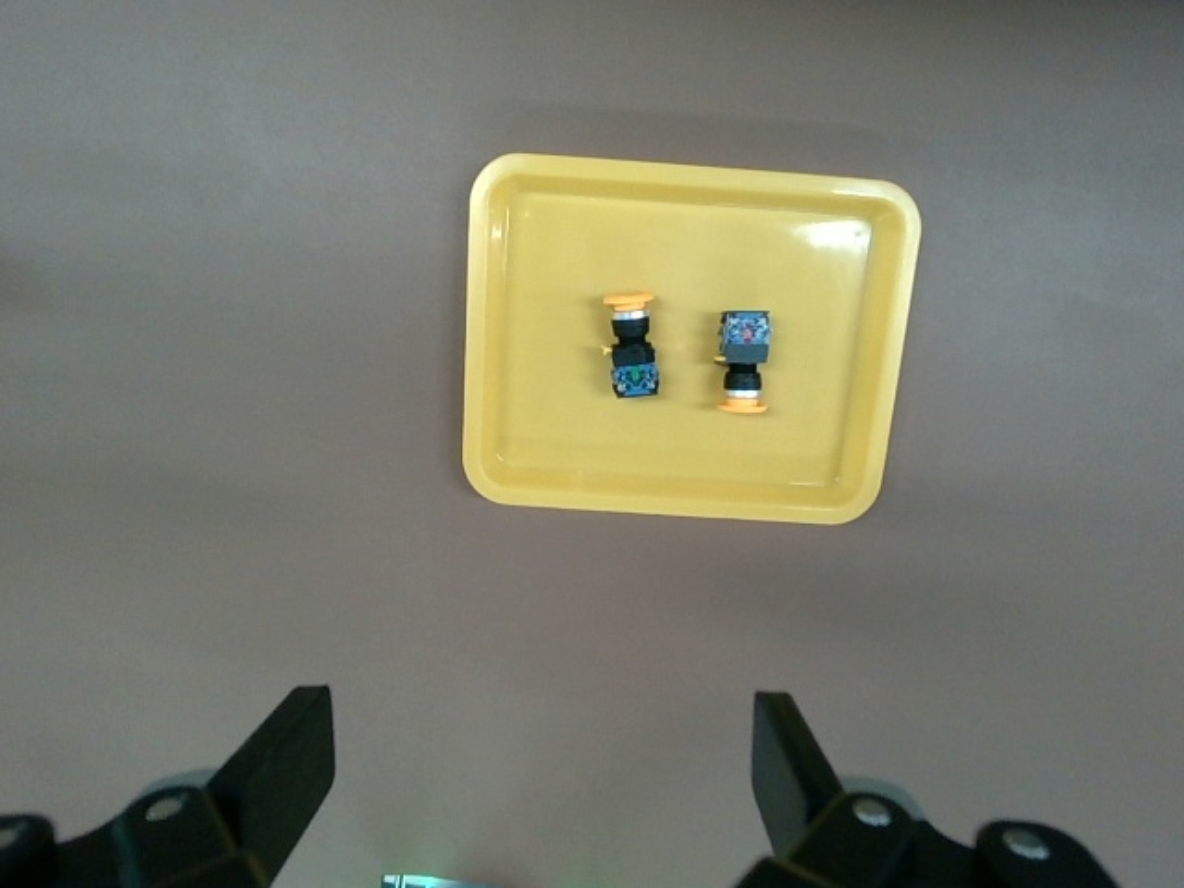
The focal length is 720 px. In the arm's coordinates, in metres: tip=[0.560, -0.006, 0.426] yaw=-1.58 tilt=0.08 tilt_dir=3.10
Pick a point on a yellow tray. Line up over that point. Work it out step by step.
Yellow tray: at (537, 465)
Where the gripper would land: (579, 416)
Error right in the picture ≈ -0.035 m
Error up in the picture ≈ -0.040 m
Picture right, in the arm's axes = (cos(yaw), sin(yaw)) = (cos(-1.58), sin(-1.58)) = (-0.009, -1.000)
Picture up, in the arm's axes = (-sin(yaw), cos(yaw)) = (1.000, -0.009)
Move = error right * picture right + error up * picture up = -0.035 * (-0.009, -1.000) + (-0.040) * (1.000, -0.009) = (-0.040, 0.035) m
New position = tip + move = (0.560, -0.006) + (-0.040, 0.035) = (0.520, 0.029) m
Distance to move = sqrt((-0.040)^2 + 0.035^2) = 0.053 m
Already lined up (within 0.02 m)? 0.053 >= 0.02, so no
